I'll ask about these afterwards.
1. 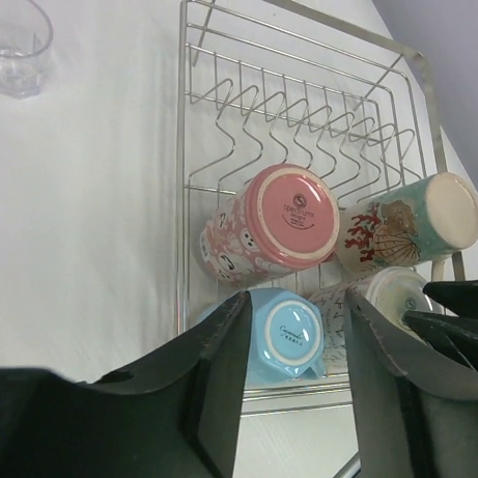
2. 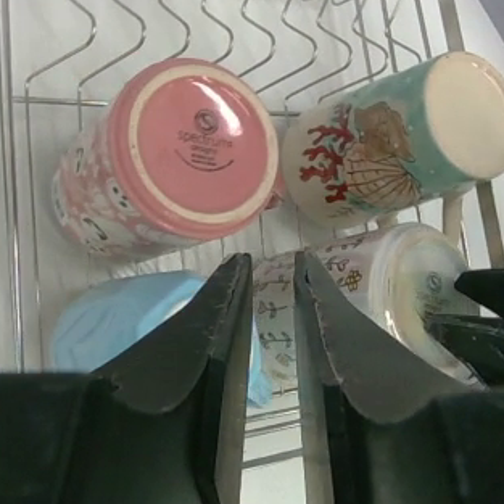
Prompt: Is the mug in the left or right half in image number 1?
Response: right

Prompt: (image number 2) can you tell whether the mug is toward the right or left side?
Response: left

